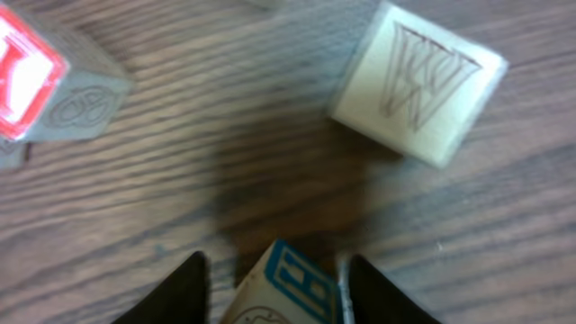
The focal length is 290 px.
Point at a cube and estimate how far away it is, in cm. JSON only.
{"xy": [423, 77], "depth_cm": 6.7}
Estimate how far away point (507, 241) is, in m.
0.098
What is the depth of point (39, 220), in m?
0.123
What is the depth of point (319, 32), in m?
0.098
